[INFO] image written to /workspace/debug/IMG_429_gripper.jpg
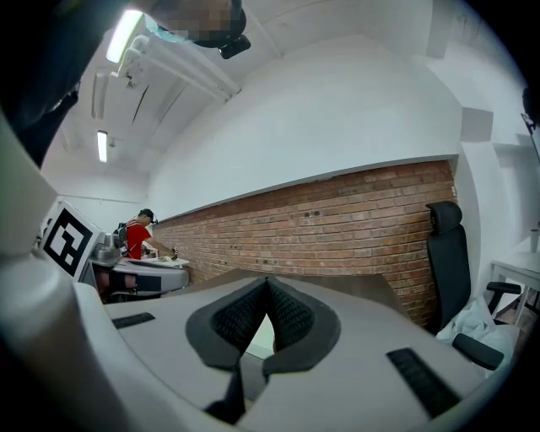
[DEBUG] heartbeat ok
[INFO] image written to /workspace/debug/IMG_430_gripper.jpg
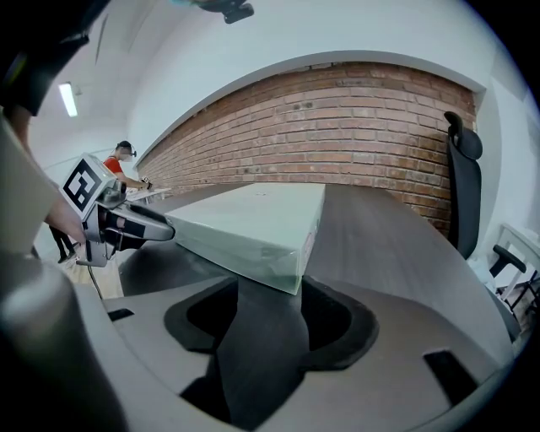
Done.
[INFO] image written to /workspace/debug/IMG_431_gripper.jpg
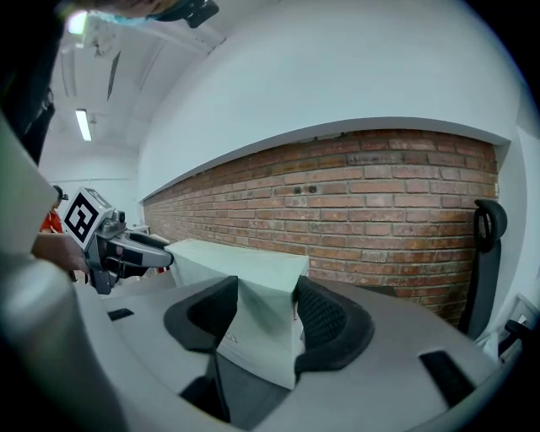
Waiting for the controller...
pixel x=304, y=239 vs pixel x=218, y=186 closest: Pixel x=304, y=239.
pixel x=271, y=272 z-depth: 0.10 metres.
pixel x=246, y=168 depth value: 0.74 metres.
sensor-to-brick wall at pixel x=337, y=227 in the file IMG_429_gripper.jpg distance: 0.78 metres.
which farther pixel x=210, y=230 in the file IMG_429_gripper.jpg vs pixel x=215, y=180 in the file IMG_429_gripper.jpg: Pixel x=210, y=230 in the file IMG_429_gripper.jpg.
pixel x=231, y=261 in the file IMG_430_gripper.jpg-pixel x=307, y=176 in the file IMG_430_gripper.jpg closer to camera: Pixel x=231, y=261 in the file IMG_430_gripper.jpg.
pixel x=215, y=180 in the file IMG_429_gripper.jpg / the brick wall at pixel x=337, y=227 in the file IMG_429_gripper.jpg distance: 1.19 metres.
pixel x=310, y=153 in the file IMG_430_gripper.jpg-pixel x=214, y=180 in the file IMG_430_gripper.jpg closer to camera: Pixel x=310, y=153 in the file IMG_430_gripper.jpg.
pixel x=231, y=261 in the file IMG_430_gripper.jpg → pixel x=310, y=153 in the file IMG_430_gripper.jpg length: 0.71 metres.
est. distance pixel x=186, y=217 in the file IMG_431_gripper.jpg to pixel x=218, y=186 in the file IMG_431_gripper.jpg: 0.65 metres.
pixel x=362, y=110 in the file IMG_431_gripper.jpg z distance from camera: 0.30 metres.
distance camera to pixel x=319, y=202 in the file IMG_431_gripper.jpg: 0.55 metres.
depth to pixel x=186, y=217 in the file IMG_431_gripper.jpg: 1.21 metres.
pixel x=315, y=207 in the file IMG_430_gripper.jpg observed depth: 0.15 metres.
